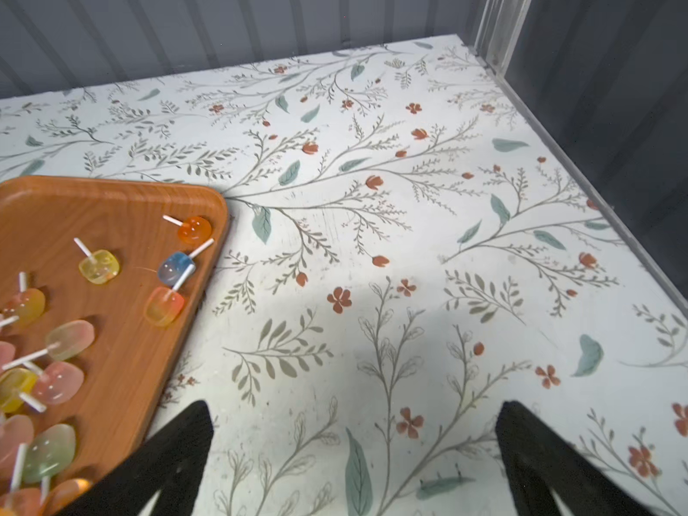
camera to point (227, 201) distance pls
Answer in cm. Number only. 24.9
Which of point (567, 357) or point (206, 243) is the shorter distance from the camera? point (567, 357)
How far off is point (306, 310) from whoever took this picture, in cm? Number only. 19.4
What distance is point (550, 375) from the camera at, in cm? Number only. 16.2
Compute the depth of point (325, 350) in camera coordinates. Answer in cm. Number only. 18.0
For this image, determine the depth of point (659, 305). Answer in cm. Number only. 17.5
